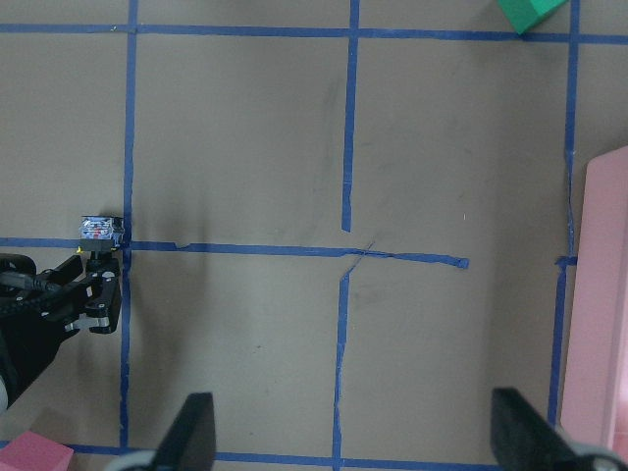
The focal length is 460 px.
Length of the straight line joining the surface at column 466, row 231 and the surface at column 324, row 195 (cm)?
15.9 centimeters.

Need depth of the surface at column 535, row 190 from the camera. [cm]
49.0 centimeters.

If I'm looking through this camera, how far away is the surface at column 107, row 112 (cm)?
50.0 centimeters.

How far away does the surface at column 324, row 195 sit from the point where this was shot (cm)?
49.7 centimeters.

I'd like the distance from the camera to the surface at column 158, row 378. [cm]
51.3 centimeters.

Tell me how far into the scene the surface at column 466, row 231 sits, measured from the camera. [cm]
49.4 centimeters.

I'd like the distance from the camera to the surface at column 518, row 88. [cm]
48.5 centimeters.

